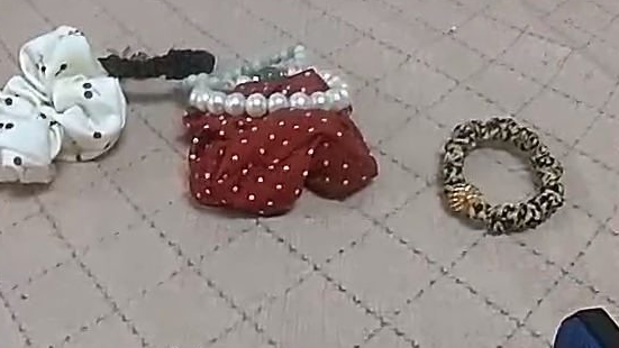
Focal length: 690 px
**Of the two ends of the x-interval covering the white scrunchie at (58, 110) and the cherry scrunchie at (253, 166), which, right or left, is set by the cherry scrunchie at (253, 166)?**
right

**Would pushing the white scrunchie at (58, 110) away from the cherry scrunchie at (253, 166) send it rightward in this image?**
no

